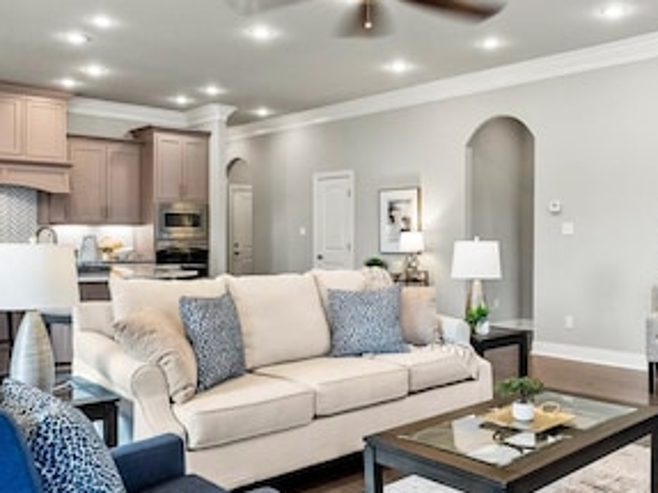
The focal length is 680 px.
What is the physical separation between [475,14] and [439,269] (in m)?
4.44

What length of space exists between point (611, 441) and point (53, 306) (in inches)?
89.1

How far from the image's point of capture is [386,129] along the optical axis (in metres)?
8.27

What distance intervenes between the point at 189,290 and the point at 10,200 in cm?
573

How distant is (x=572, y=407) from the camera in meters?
2.93

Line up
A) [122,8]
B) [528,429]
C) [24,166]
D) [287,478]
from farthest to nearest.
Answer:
[24,166]
[122,8]
[287,478]
[528,429]

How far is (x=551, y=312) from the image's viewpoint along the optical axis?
6.48 metres

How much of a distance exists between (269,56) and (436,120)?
2111mm

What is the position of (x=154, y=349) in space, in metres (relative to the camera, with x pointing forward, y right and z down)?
(3.04, -0.74, 0.45)

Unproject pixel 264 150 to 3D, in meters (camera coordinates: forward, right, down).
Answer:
(10.32, -0.91, -1.45)

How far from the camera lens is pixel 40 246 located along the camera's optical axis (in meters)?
2.89

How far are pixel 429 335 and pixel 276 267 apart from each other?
6.20 m

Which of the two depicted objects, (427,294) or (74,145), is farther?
(74,145)

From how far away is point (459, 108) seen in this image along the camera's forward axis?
7.38 m

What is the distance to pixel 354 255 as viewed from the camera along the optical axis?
8.82m

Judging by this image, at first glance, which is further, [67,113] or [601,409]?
[67,113]

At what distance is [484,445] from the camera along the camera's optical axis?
7.84 ft

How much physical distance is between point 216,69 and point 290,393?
4.88 meters

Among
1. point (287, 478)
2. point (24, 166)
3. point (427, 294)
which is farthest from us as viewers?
point (24, 166)

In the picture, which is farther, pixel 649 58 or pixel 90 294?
pixel 90 294

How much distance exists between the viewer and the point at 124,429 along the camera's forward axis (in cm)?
319

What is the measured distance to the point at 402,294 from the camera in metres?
4.17

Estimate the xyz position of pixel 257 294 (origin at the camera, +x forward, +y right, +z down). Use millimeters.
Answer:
(3840, -378, 268)
